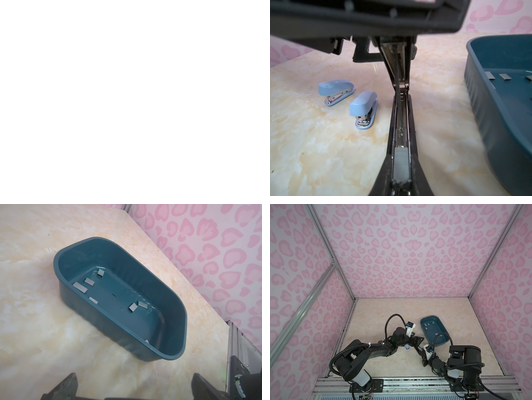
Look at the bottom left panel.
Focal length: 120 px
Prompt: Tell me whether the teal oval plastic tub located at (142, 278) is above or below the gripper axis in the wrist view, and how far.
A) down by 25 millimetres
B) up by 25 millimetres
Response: B)

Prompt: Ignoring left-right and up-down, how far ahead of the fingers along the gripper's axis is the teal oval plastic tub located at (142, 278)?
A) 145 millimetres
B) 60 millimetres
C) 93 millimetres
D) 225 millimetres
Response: D)

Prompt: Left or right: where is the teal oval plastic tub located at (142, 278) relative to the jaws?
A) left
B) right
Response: B)

